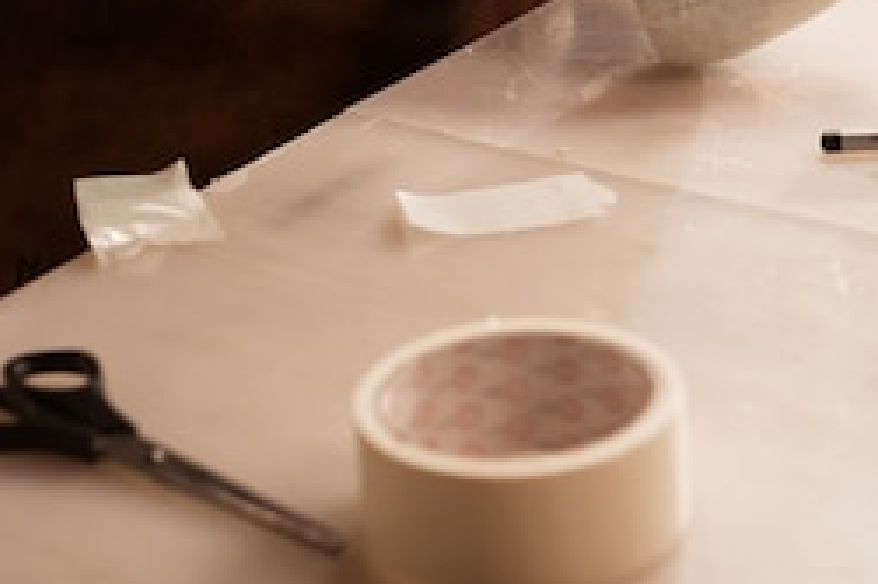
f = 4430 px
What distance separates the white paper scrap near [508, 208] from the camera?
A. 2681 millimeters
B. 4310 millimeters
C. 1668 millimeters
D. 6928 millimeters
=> C
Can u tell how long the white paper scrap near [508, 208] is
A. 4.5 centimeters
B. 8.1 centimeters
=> B
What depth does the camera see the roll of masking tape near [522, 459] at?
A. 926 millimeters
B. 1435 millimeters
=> B
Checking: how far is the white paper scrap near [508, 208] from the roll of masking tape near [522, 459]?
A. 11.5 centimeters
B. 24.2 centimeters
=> B
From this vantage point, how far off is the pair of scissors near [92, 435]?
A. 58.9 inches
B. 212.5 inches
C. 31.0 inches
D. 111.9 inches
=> A
